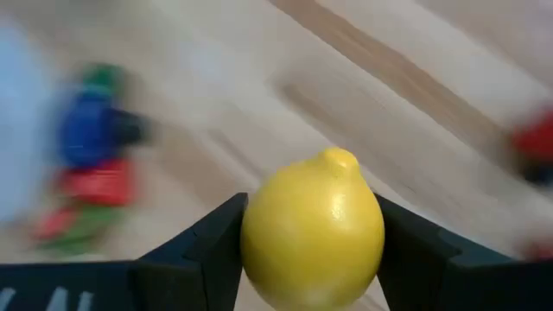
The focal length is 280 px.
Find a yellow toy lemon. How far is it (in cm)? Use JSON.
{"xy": [312, 238], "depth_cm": 7.4}
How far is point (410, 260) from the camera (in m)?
0.071
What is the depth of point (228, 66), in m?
0.185
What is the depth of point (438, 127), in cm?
15.7
